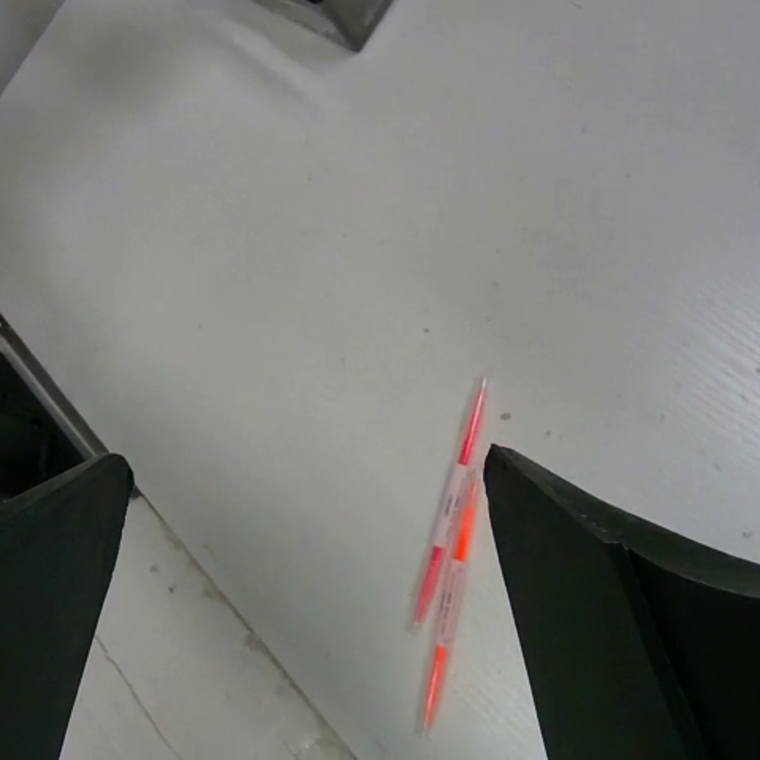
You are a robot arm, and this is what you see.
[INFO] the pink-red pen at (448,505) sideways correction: 8cm to the right
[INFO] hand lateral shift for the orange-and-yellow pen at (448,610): 7cm to the right
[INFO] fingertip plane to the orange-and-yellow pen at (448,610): 5cm
